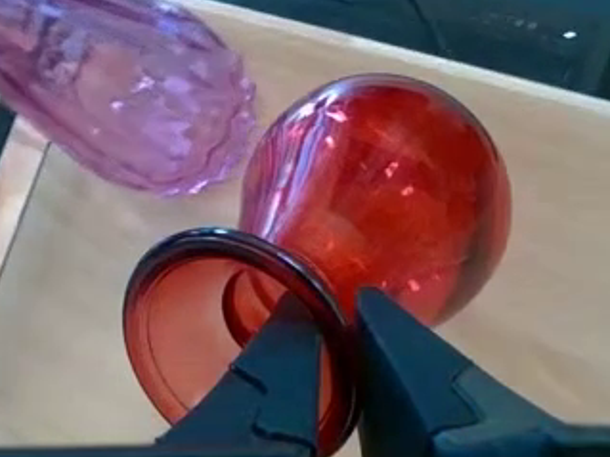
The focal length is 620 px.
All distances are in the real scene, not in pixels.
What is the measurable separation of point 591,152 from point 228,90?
4.84 inches

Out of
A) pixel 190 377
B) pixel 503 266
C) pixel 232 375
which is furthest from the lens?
pixel 503 266

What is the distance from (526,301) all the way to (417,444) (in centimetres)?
15.0

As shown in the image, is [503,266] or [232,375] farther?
[503,266]

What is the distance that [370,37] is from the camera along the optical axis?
764 millimetres

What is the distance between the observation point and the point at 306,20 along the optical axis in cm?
79.4

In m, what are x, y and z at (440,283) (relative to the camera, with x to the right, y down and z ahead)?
(0.029, 0.012, 0.137)

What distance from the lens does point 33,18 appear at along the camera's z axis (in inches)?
6.24

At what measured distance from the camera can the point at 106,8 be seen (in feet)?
0.575

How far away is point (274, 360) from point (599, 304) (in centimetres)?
15.4

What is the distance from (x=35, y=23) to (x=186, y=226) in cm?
10.3

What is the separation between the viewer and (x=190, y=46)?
19.9cm

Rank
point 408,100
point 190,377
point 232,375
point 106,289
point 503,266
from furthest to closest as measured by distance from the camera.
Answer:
point 106,289, point 503,266, point 408,100, point 190,377, point 232,375

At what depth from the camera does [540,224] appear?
0.205 metres

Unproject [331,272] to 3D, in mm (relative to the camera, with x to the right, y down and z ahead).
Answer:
(5, 8, 114)

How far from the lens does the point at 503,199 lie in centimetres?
15.5

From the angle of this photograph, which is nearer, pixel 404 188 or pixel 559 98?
pixel 404 188

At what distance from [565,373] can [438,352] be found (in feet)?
0.452

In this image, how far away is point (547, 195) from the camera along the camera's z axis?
0.205 m

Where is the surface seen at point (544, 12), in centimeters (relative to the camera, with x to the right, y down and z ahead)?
(27.1, -24.7, 71.1)

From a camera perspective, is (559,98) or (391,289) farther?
(559,98)

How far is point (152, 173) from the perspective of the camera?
0.213 metres
